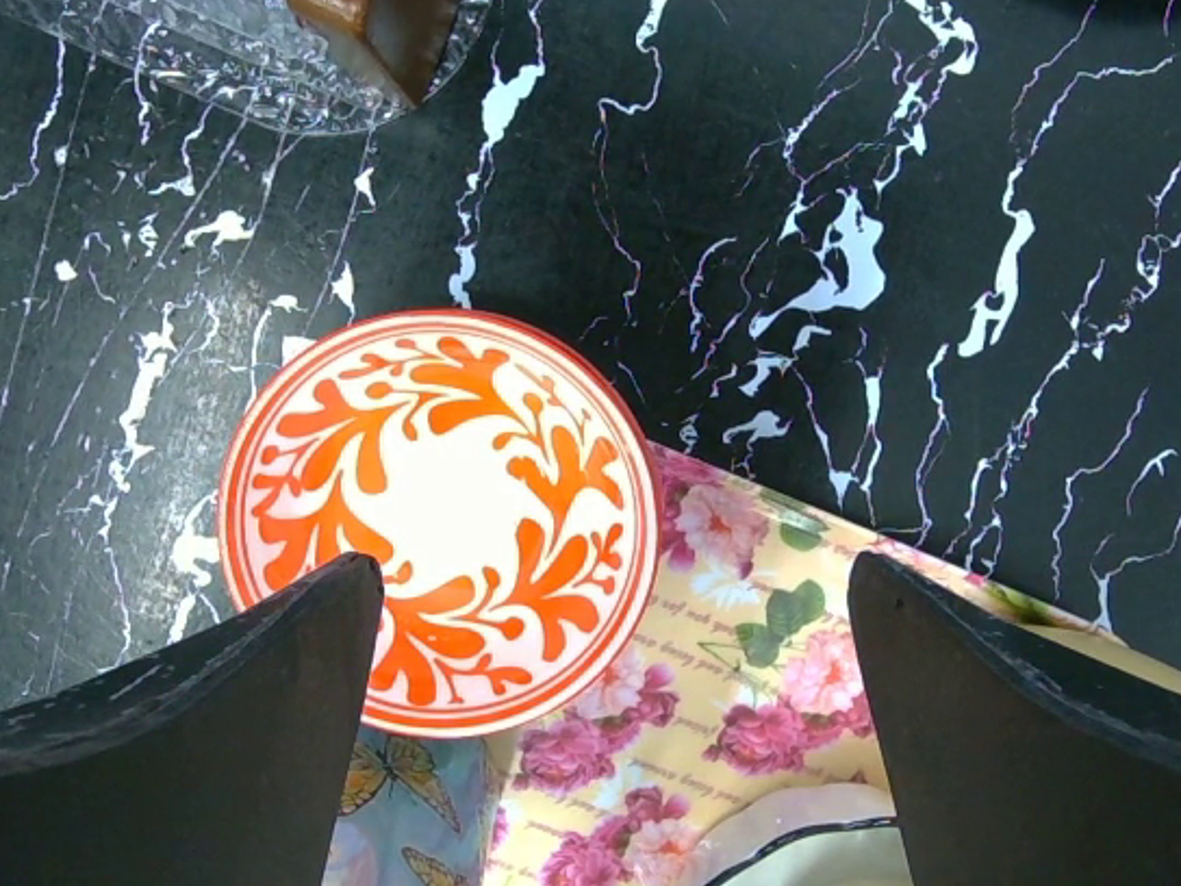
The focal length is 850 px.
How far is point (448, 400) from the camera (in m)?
0.255
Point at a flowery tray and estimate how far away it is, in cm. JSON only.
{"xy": [732, 702], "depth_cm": 30.7}
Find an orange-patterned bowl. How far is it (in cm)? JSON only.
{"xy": [448, 446], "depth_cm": 26.2}
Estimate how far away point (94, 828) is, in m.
0.069
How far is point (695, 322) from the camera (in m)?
0.289
